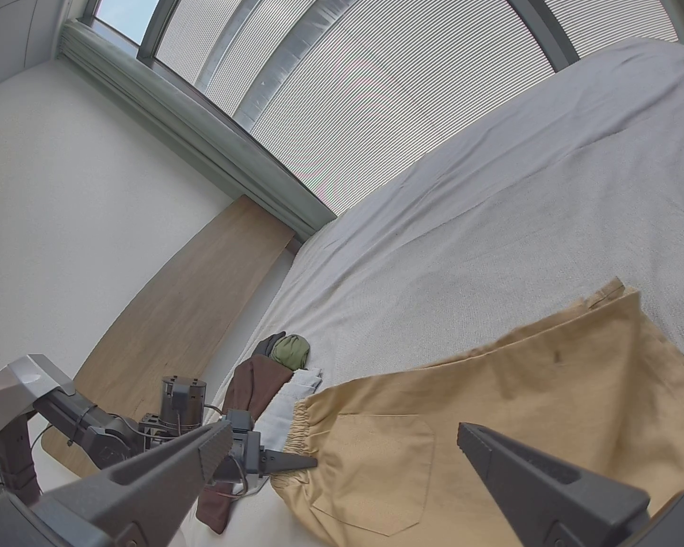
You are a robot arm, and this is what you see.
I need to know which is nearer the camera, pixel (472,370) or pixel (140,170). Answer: Pixel (472,370).
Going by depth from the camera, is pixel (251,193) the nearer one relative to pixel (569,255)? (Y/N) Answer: N.
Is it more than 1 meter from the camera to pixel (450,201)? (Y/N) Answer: N.
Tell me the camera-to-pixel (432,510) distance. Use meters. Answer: ~0.135 meters.
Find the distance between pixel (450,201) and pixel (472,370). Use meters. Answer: ~0.422 meters.
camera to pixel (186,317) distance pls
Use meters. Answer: ~0.881 meters.
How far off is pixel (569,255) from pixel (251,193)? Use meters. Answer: ~1.419 meters.
